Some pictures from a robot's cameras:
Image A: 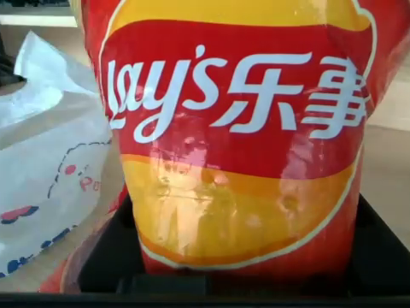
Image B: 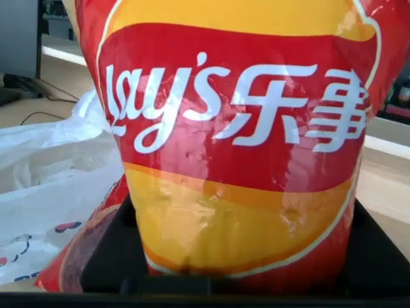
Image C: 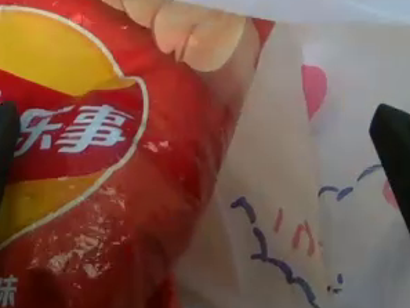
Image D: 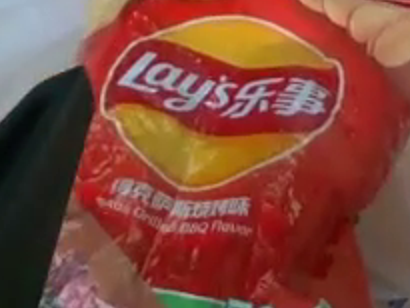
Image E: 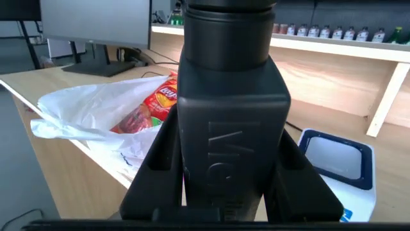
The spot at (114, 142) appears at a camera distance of 277 millimetres.
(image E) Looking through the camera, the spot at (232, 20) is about 62 millimetres away.
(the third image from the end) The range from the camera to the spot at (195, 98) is 130 millimetres.
